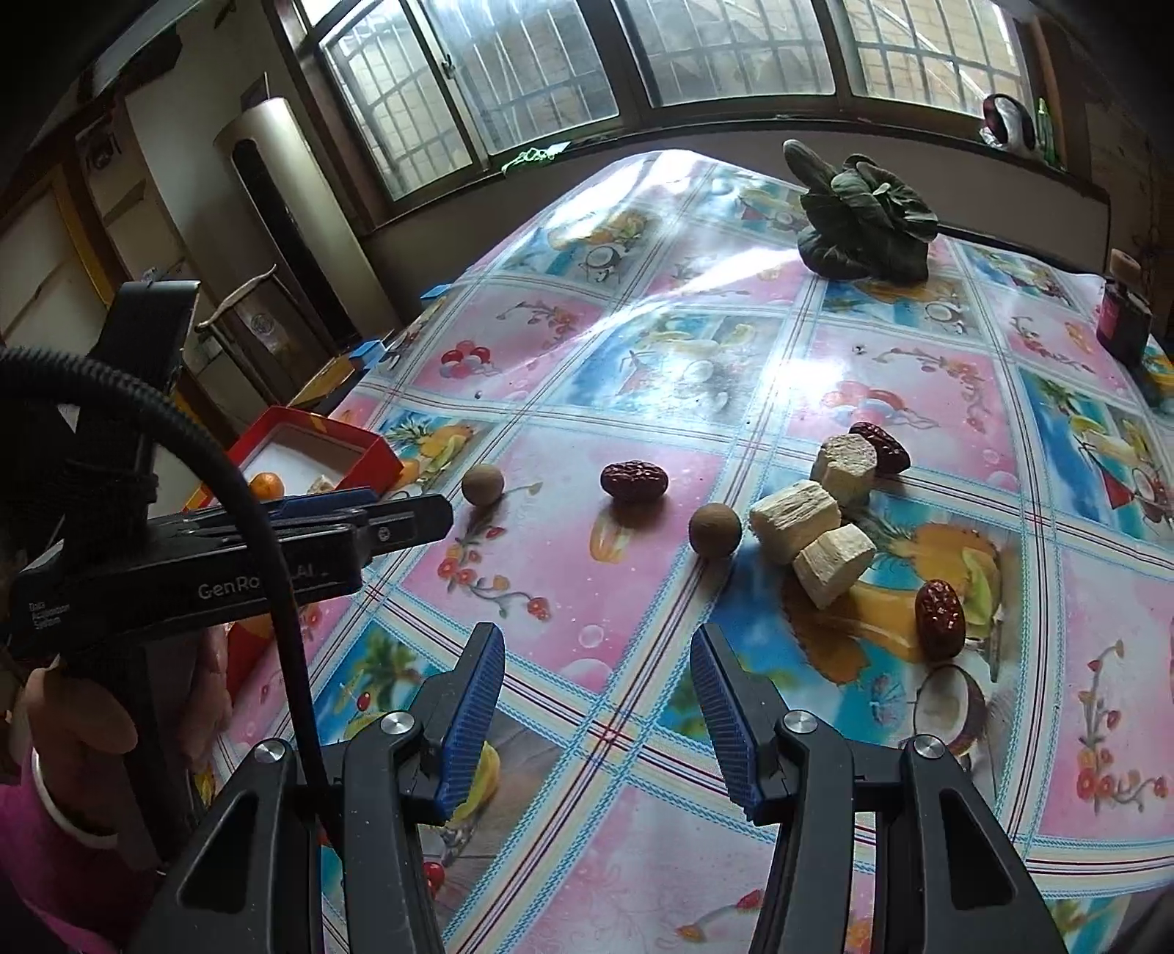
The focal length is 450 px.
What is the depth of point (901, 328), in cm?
23.5
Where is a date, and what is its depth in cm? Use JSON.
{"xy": [633, 482], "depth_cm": 19.6}
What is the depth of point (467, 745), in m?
0.076
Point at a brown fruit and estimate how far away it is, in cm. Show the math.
Location: (715, 528)
Opposite edges: (698, 556), (731, 508)
Apparent span = sqrt((731 - 698)^2 + (556 - 508)^2) = 58 px
Actual span: about 2.2 cm
Depth = focal length * actual span / apparent span = 450 * 2.2 / 58 = 17.1 cm
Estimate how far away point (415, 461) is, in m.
0.291
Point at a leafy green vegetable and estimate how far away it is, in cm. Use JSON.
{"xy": [864, 220], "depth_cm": 26.0}
